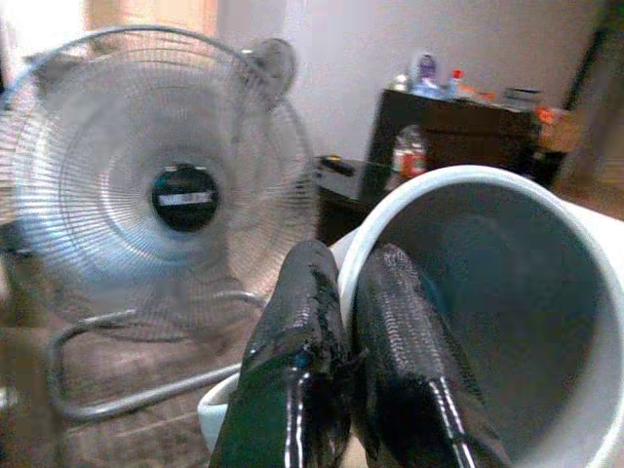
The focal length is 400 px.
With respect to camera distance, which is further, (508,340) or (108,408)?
(108,408)

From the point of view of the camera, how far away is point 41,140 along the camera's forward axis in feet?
1.397

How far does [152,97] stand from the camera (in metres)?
0.466

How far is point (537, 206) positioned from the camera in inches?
3.53

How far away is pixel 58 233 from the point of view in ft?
1.460

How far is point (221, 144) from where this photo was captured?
501mm

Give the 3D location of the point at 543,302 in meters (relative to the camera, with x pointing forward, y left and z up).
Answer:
(0.110, -0.065, -0.020)

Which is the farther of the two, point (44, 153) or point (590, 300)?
point (44, 153)

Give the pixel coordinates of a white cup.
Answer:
[488,332]

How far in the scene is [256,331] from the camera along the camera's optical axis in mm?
66

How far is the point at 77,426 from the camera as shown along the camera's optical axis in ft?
1.734

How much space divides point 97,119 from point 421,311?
1.593 ft

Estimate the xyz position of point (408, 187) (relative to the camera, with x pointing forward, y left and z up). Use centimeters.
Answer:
(8.6, -2.1, 1.0)

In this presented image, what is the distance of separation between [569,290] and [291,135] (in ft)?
1.598

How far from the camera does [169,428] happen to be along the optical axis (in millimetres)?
548

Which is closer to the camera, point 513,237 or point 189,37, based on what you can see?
point 513,237

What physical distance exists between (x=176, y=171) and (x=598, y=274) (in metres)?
0.455

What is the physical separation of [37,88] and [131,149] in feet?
0.351
